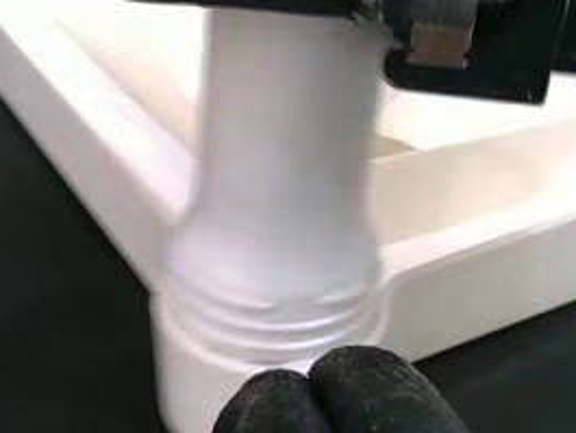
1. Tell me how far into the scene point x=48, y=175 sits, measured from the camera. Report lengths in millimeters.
Point x=48, y=175 sits about 346 millimeters away.
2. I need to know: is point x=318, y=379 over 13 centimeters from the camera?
no
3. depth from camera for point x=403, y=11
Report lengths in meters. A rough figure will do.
It's roughly 0.13 meters from the lens.
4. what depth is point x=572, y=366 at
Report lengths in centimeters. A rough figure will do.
Roughly 30 centimeters.
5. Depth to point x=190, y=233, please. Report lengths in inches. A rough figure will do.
The depth is 9 inches.
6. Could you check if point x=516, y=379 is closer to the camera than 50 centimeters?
yes
